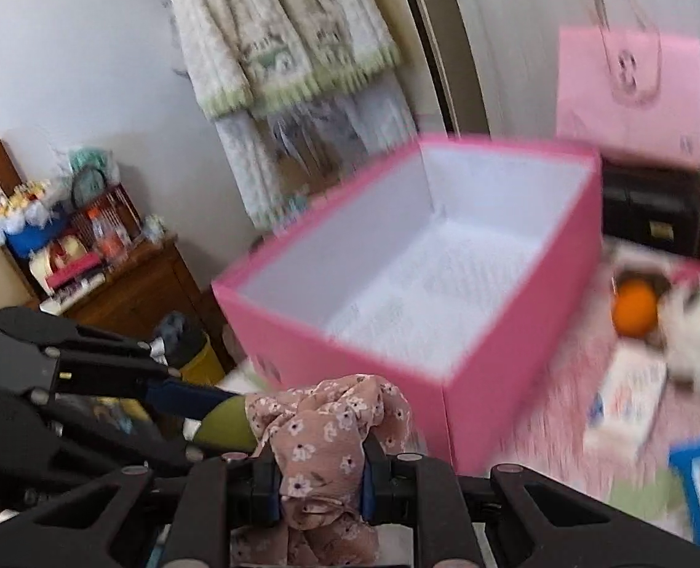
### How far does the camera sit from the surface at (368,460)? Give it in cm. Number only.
10

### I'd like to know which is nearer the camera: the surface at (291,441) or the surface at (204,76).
surface at (291,441)

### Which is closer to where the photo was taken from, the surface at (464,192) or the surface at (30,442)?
surface at (30,442)

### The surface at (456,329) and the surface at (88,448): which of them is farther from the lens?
surface at (456,329)

